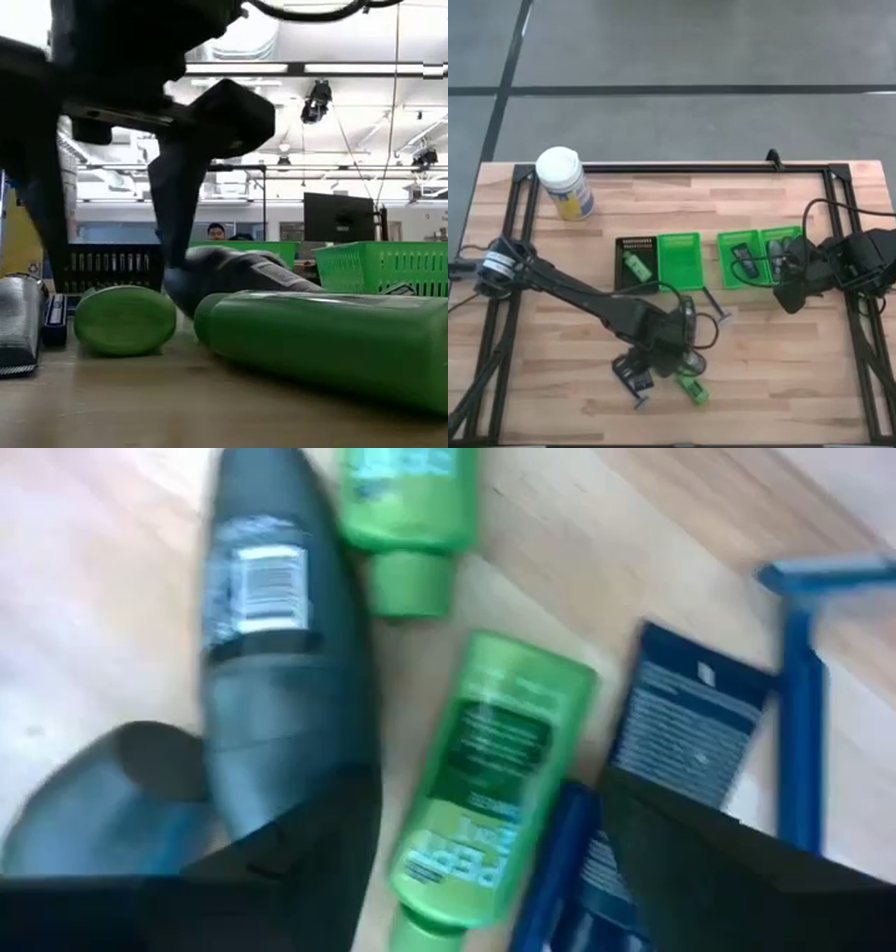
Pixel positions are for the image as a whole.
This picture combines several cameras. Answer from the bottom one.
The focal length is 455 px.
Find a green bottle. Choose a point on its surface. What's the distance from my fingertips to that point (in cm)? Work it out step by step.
Where the fingertips would meet: at (494, 784), depth ≈ 11.0 cm
Green bottle: at (484, 786), depth ≈ 12.0 cm
Ahead = object depth - fingertip depth = 12.0 - 11.0 = 1.0 cm
Right of the fingertips ≈ -0.2 cm
Down from the fingertips ≈ 0.3 cm
Total distance = √(ahead² + right² + down²) = √(1.0² + (-0.2)² + 0.3²) = 1.1 cm
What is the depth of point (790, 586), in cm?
13.1
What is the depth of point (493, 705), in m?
0.120
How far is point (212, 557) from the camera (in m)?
0.111
